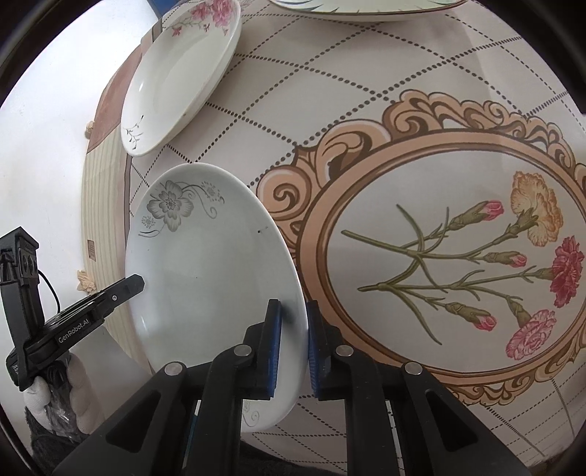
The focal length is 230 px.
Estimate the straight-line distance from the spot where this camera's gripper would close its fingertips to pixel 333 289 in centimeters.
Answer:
3.1

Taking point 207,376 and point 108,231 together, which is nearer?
point 207,376

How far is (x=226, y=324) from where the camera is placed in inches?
6.56

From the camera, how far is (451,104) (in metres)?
0.090

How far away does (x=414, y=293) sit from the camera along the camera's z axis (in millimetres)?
119

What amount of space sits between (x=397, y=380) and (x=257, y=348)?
5.5 cm

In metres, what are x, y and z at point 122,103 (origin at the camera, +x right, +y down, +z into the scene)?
(-0.313, -0.271, 0.263)

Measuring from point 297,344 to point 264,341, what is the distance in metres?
0.027

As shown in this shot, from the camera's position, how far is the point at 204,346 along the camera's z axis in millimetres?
181

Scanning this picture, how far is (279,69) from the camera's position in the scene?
0.442ft

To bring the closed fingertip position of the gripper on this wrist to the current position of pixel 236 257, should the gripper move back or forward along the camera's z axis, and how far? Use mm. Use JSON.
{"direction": "forward", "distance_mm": 20}

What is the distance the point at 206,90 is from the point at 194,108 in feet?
0.058

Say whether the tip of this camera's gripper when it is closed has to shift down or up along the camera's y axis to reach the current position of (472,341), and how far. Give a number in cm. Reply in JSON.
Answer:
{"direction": "down", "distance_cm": 2.3}

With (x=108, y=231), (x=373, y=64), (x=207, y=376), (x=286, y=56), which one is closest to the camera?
(x=207, y=376)

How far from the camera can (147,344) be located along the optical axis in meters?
0.188

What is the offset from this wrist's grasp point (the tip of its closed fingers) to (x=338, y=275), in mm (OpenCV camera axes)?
(28, -20, 10)

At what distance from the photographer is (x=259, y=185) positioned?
0.156 metres

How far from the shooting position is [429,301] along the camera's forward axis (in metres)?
0.115

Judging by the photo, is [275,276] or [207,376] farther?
[275,276]

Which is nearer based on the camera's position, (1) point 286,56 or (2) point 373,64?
(2) point 373,64

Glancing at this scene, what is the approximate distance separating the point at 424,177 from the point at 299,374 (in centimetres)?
12.7

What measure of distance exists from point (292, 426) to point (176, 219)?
0.227m

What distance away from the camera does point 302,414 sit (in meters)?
0.170

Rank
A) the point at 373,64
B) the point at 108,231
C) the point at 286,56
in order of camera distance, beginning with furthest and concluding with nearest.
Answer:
1. the point at 108,231
2. the point at 286,56
3. the point at 373,64

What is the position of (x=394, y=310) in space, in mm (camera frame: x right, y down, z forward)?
(64, 38, 126)

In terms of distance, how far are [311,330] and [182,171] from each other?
0.422 ft

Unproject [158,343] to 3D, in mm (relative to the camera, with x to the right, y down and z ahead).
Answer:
(-137, 97, 189)
